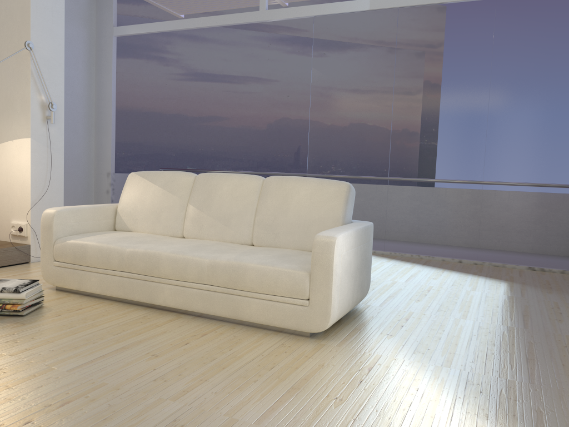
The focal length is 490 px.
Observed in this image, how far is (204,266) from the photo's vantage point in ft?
9.44

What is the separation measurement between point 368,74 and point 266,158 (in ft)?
19.2

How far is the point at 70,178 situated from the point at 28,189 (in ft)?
9.33

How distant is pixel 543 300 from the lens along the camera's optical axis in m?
3.72

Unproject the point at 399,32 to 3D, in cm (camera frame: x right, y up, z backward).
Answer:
(127, 199, -543)

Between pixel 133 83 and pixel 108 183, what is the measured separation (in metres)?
3.92

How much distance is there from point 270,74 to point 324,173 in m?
5.95

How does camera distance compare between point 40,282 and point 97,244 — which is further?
point 40,282

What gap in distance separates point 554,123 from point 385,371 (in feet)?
12.4

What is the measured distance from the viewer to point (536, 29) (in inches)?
192

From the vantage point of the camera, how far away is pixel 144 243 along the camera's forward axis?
3241 millimetres

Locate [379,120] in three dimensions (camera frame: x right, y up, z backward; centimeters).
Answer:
(108, 105, -558)

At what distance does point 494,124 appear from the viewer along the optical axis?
509 centimetres

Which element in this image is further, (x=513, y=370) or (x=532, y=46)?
(x=532, y=46)

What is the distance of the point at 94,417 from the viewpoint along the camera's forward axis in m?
1.72

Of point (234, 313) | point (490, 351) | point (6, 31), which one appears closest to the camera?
point (490, 351)

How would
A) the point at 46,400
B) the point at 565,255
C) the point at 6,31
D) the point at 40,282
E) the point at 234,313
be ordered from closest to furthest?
the point at 46,400 < the point at 234,313 < the point at 40,282 < the point at 6,31 < the point at 565,255

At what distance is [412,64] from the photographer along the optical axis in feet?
17.7

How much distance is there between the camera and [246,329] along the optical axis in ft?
9.01

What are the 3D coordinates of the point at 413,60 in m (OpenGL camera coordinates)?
(1.41, 1.67, -5.39)

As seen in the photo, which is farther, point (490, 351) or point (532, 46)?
point (532, 46)

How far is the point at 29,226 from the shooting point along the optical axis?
4.30 meters

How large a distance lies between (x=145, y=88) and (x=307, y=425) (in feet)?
32.3
